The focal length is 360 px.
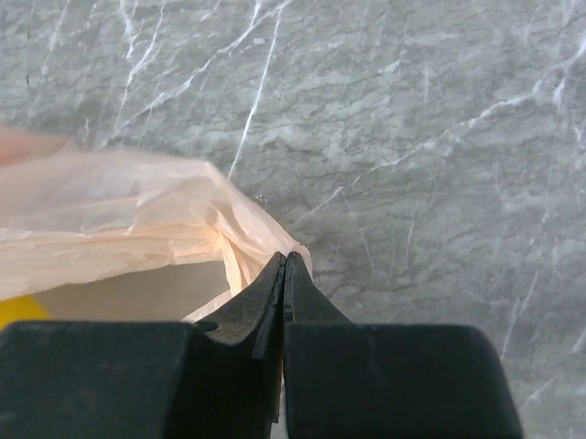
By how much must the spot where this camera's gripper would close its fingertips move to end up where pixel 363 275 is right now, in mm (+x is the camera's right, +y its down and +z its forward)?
(51, 24, 112)

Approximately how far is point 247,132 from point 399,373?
26.4 centimetres

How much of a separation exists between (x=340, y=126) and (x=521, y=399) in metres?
0.232

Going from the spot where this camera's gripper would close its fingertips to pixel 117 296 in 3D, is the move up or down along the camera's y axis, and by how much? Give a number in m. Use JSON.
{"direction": "down", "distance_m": 0.040}

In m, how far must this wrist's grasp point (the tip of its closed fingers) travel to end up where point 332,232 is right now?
0.121

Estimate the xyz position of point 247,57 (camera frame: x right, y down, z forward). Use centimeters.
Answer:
(-4.2, -12.7, 28.3)

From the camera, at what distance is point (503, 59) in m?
0.265

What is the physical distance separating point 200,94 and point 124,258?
138mm

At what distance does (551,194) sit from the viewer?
255mm

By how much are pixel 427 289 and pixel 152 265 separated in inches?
7.57

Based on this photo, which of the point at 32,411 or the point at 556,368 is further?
the point at 556,368

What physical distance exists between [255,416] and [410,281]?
20.9 centimetres

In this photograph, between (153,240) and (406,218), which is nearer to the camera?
(153,240)

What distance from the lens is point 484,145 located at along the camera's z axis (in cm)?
26.2

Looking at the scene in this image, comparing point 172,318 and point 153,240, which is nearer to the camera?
point 153,240

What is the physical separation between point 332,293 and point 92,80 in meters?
0.259

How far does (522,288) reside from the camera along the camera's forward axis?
0.826ft

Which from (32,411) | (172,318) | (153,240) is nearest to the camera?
(32,411)

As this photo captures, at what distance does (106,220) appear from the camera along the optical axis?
235mm

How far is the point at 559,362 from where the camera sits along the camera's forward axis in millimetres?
246

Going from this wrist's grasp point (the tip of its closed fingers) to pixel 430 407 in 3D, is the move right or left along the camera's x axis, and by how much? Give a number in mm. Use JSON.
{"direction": "right", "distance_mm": 16}

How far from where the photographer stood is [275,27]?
28.3 centimetres

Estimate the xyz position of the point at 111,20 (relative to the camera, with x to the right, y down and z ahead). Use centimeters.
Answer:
(-15.7, -16.4, 29.5)

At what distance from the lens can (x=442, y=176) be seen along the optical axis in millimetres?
262

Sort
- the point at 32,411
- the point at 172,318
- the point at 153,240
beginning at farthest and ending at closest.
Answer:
1. the point at 172,318
2. the point at 153,240
3. the point at 32,411

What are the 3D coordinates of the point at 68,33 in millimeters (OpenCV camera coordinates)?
(-194, -155, 298)

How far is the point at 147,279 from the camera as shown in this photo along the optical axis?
262mm
